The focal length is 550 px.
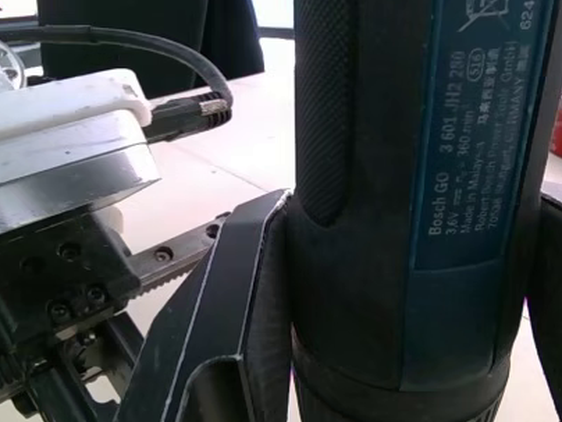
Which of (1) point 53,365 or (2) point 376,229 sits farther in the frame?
(1) point 53,365

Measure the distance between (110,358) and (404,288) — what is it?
11.9 cm

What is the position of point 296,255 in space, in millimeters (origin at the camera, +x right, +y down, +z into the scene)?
(3, 7, 81)

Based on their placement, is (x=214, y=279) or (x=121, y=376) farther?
(x=121, y=376)

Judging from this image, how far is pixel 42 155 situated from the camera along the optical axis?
127mm

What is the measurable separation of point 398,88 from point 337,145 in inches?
0.43

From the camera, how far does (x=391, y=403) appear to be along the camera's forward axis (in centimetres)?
8.2

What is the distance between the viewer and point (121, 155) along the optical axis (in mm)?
134

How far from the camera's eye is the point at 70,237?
15.8 cm

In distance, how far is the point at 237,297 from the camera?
0.066 meters

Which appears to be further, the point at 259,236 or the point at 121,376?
the point at 121,376

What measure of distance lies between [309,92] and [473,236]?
28 mm

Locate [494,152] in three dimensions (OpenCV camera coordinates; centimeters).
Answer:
(2.5, -0.7, 6.2)

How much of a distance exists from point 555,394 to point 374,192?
3.9cm

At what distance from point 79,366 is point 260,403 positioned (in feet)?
0.377

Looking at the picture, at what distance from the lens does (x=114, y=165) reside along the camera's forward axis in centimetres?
13.3

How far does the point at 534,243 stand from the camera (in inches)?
2.94

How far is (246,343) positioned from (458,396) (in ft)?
0.128

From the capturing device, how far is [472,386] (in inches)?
3.22

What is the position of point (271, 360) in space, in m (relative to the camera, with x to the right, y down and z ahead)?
(-0.001, 0.019, 0.071)

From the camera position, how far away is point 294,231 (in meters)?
0.081
